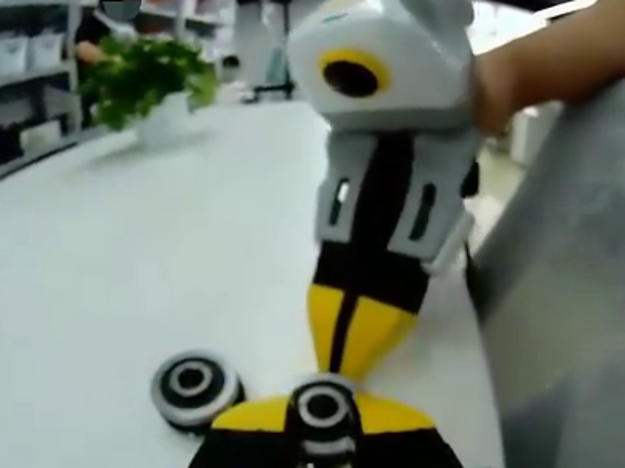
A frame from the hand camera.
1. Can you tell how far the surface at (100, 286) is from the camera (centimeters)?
22.2 centimeters
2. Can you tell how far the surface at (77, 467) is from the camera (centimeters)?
9.3 centimeters
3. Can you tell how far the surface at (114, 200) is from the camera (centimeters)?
40.0 centimeters
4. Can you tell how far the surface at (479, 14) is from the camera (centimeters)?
371.7 centimeters
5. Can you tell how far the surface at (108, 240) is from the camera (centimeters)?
29.4 centimeters
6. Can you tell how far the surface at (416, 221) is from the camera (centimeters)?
13.4 centimeters
